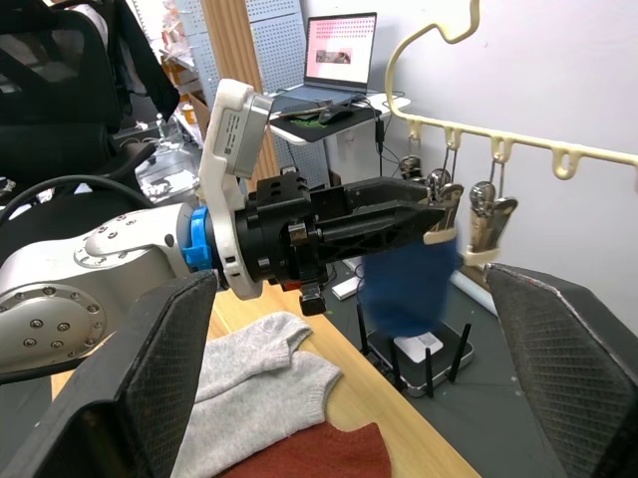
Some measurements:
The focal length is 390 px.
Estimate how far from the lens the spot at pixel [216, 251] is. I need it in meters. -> Its depth is about 0.217 metres.
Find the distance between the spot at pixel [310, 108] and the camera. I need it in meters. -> 1.195 metres from the camera.
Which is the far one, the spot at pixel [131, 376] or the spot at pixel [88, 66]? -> The spot at pixel [88, 66], I'd say.
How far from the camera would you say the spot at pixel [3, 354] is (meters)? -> About 0.193 metres from the camera.
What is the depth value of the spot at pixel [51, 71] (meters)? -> It's 1.123 metres away.
